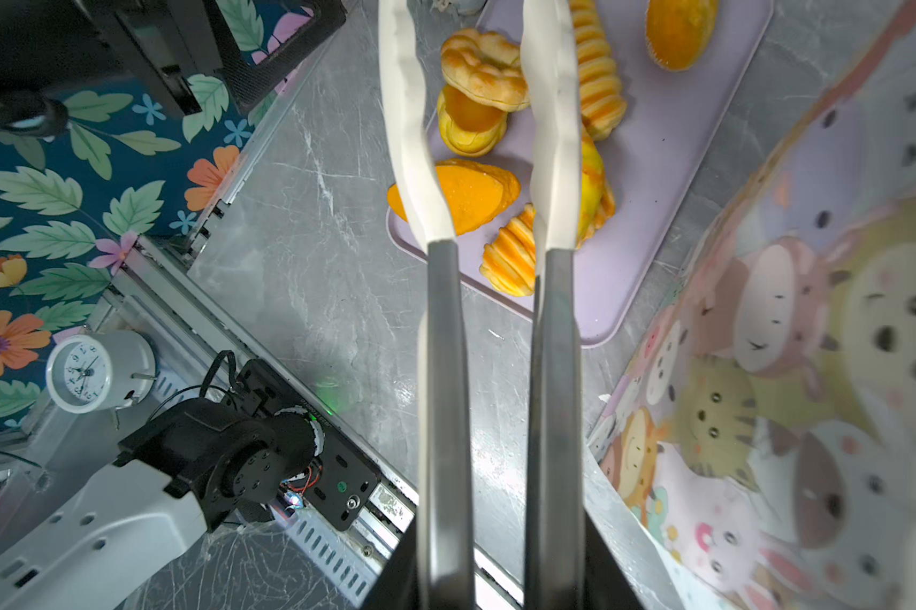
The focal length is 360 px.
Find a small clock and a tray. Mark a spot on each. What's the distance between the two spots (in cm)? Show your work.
Small clock: at (98, 366), depth ≈ 39.1 cm
Tray: at (655, 148), depth ≈ 36.2 cm
Difference in the image plane ≈ 62.8 cm
Depth difference = 39.1 - 36.2 = 2.9 cm
Total distance = √(difference in the image plane² + depth difference²) = √(62.8² + 2.9²) = 62.9 cm
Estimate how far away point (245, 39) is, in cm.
42.8
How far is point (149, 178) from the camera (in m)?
0.42
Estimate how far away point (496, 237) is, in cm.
35.3
